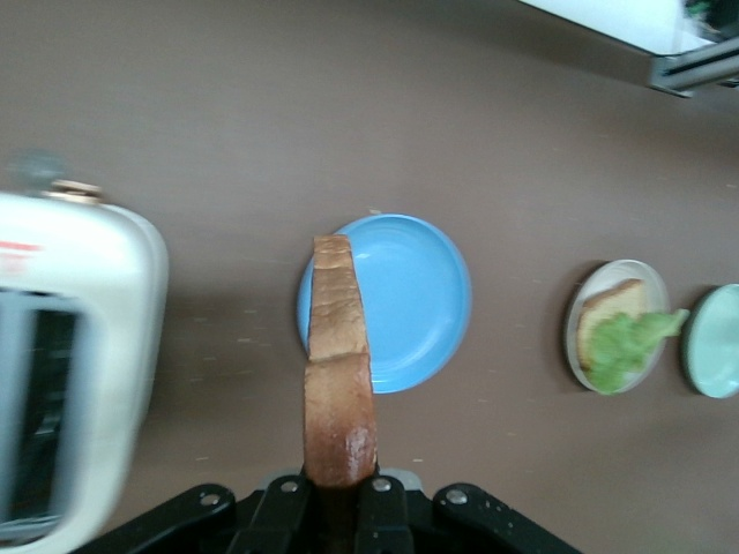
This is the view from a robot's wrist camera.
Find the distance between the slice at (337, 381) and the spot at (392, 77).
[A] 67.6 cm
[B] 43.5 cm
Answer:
B
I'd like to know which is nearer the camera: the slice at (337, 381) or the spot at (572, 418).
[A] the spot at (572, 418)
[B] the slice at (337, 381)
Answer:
B
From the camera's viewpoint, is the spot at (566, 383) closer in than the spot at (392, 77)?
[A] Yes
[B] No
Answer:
B
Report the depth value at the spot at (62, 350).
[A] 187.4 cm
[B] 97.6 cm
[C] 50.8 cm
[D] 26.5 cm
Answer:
D
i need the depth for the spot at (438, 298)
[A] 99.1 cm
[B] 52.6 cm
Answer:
B
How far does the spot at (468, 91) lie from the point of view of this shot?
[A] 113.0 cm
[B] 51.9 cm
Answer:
B
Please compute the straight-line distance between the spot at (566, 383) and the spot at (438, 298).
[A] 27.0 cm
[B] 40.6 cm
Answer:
A
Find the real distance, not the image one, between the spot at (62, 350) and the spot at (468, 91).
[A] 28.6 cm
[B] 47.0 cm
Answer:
B
